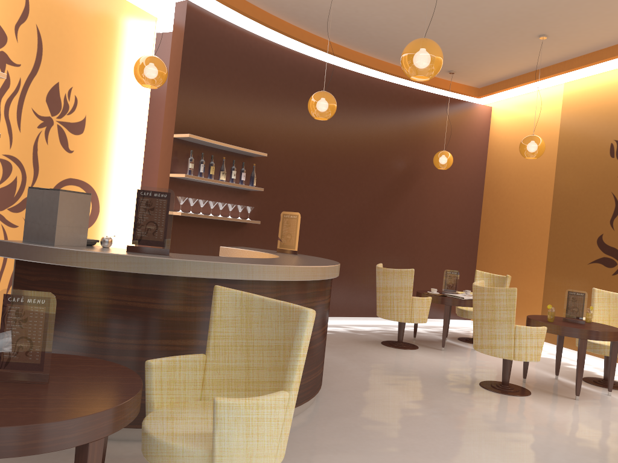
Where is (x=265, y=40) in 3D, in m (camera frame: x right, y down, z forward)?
(-0.57, -2.50, 6.99)

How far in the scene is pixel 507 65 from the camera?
767cm

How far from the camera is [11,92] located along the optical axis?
5.08 meters

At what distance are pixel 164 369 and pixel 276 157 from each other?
5054 millimetres

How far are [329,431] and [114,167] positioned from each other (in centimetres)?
415

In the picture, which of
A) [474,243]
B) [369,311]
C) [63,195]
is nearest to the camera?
[63,195]

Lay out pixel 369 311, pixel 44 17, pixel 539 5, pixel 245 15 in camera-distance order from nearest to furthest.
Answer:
pixel 44 17 → pixel 539 5 → pixel 245 15 → pixel 369 311

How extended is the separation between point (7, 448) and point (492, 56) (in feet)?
24.3

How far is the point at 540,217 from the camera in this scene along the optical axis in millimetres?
7993

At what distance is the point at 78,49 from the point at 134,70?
54.9 inches

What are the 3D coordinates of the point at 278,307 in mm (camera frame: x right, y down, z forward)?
(-148, 367, 2593)

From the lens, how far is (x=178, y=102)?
237 inches

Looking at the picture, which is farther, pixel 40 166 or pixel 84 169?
pixel 84 169

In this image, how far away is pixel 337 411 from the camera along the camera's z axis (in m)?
4.06

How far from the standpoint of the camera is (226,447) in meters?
2.01

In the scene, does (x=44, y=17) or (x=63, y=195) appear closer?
(x=63, y=195)

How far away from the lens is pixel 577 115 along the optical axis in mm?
7542

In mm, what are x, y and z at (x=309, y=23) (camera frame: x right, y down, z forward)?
(12, -2671, 6874)

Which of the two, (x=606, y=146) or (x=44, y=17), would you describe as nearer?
(x=44, y=17)

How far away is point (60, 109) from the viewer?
18.3ft

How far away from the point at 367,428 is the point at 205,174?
3769mm

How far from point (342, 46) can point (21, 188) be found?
4.58 metres

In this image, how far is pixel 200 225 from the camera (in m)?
6.43
